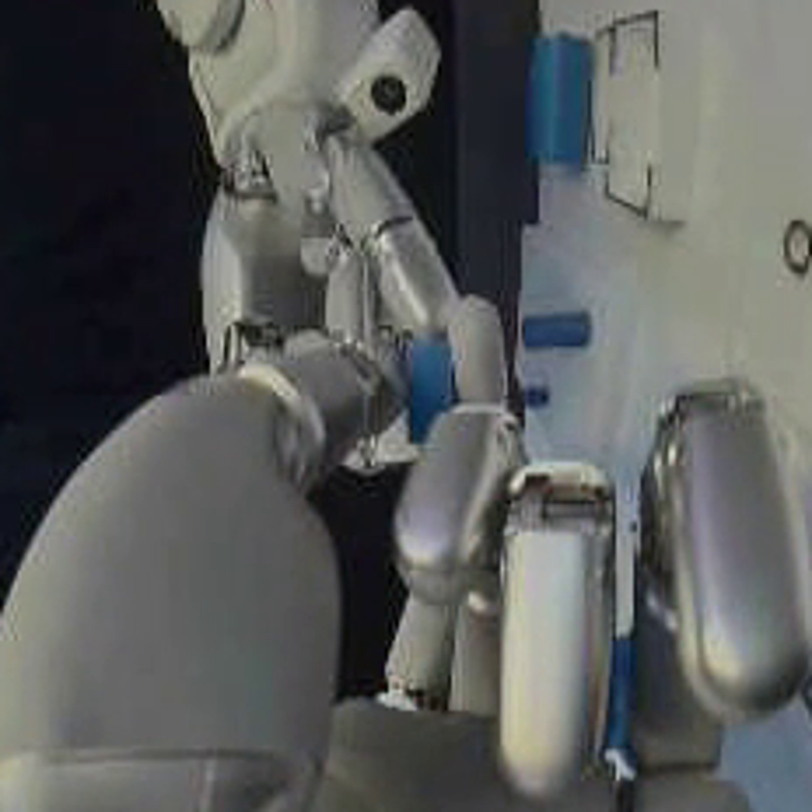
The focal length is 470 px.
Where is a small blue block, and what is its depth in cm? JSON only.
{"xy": [558, 96], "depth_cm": 21.9}
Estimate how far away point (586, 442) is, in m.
0.270
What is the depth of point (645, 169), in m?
0.160
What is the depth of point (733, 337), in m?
0.136
